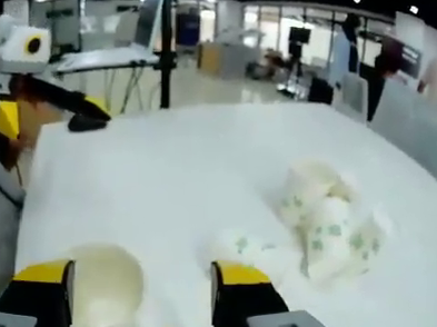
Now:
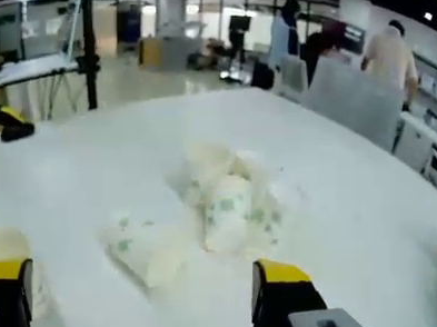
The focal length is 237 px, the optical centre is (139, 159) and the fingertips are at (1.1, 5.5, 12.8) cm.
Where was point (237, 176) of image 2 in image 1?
[339, 199]
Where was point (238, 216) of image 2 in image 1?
[344, 242]
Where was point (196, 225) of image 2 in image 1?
[296, 248]
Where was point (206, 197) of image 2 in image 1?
[308, 219]
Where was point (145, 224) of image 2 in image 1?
[265, 247]
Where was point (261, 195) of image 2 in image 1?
[360, 221]
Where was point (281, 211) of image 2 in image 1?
[380, 240]
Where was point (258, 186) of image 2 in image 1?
[355, 211]
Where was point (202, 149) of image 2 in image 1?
[309, 167]
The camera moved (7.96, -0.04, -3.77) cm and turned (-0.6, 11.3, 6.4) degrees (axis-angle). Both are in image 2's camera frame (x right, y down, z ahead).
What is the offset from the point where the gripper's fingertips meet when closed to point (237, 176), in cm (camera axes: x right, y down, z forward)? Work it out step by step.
In image 1: (339, 199)
Lens distortion: too large to triangulate
Estimated depth ≈ 30.5 cm
Right of the camera ≈ 13.4 cm
Down from the camera ≈ 2.3 cm
Offset = (right, down, depth) − fingertips = (13.4, 2.3, 30.5) − (1.1, 5.5, 12.8) = (12.3, -3.2, 17.7) cm
Between the fingers? no
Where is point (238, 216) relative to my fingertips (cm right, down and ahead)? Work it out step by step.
In image 1: (344, 242)
Lens distortion: too large to triangulate
Estimated depth ≈ 25.5 cm
Right of the camera ≈ 11.6 cm
Down from the camera ≈ 6.7 cm
Offset = (right, down, depth) − fingertips = (11.6, 6.7, 25.5) − (1.1, 5.5, 12.8) = (10.5, 1.2, 12.7) cm
Between the fingers? no
